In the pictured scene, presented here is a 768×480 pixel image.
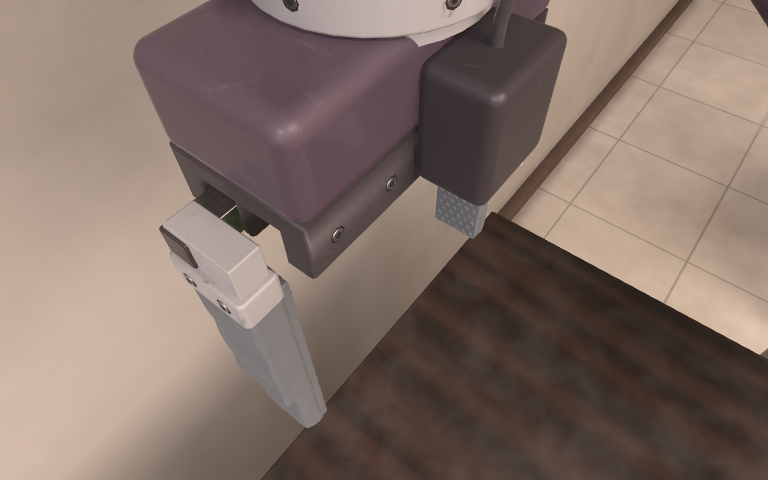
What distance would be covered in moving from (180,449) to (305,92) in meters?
0.80

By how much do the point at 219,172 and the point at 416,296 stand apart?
1220 mm

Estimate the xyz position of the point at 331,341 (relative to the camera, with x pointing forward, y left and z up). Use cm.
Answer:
(102.5, 10.1, -19.5)

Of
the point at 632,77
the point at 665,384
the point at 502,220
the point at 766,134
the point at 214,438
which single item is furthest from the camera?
the point at 632,77

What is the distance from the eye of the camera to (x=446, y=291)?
566 millimetres

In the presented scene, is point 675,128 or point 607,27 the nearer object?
point 607,27

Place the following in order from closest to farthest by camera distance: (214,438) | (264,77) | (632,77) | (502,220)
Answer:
(264,77)
(502,220)
(214,438)
(632,77)

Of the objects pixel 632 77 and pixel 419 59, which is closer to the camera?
pixel 419 59

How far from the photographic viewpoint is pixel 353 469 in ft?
1.51

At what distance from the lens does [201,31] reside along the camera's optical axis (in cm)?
11.0

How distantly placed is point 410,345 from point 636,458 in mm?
221

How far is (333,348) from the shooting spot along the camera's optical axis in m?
1.05

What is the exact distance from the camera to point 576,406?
0.49 m

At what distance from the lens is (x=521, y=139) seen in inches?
5.19

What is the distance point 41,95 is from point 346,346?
816mm

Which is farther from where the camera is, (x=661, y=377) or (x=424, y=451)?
(x=661, y=377)

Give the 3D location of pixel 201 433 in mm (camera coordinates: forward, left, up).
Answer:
(795, 273, -289)

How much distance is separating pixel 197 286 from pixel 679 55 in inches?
95.07

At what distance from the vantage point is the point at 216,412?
0.80 metres

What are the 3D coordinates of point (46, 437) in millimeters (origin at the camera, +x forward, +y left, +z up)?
(542, 343, -201)

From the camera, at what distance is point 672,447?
46.6 cm

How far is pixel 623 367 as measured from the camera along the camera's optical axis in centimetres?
51.1

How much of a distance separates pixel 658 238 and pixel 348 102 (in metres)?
1.67
